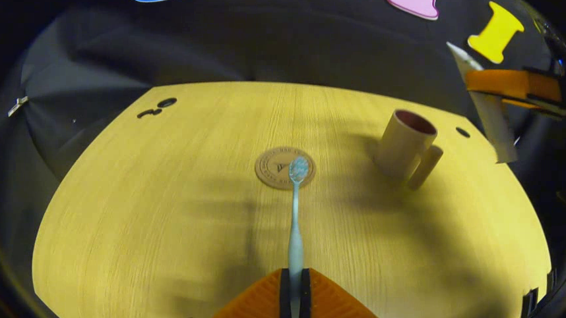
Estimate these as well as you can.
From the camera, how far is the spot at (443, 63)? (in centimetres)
40.4 centimetres
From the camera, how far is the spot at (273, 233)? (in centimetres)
23.1 centimetres
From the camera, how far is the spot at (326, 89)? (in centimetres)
56.5 centimetres
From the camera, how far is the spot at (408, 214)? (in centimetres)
25.1 centimetres
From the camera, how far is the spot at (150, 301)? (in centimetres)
14.6 centimetres
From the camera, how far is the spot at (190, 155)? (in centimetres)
33.0 centimetres
